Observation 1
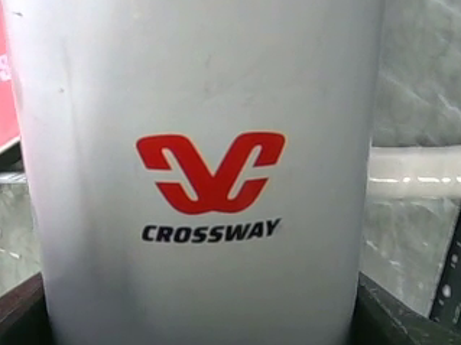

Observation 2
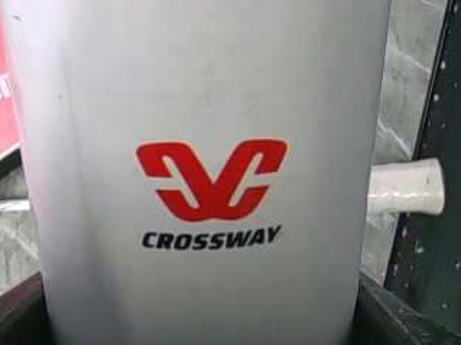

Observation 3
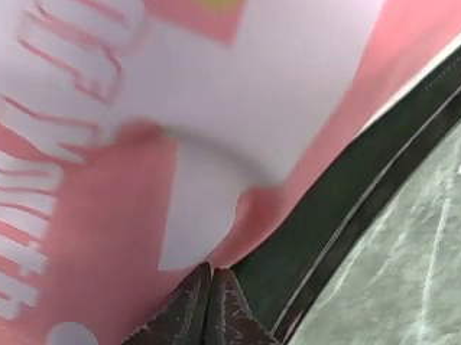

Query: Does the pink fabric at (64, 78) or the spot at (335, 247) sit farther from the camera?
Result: spot at (335, 247)
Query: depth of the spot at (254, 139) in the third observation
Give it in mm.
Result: 164
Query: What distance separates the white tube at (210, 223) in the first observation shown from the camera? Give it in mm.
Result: 82
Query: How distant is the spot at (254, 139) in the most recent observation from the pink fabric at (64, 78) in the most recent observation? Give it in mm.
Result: 55
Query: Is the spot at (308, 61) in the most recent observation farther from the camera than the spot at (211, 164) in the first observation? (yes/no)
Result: yes
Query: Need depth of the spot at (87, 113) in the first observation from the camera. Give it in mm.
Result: 78
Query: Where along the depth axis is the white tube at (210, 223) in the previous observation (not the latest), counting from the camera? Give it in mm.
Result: 81
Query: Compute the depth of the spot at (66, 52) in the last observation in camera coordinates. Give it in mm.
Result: 145
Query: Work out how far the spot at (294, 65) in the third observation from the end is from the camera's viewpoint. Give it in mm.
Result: 76
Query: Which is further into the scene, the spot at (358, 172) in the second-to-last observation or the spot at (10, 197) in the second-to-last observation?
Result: spot at (10, 197) in the second-to-last observation
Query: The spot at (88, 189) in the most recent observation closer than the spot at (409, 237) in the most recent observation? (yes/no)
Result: yes
